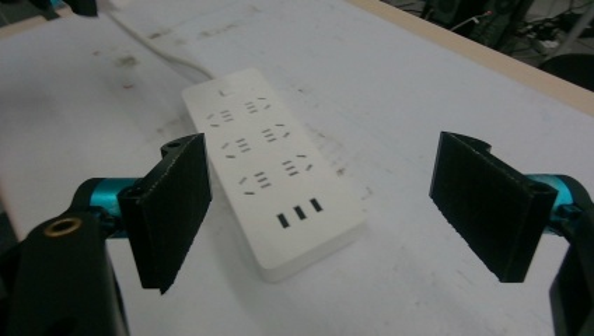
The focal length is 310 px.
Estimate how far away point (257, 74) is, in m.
0.328
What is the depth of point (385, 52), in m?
0.406
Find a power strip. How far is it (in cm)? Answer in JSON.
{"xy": [296, 206], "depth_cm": 22.9}
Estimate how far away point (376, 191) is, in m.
0.272
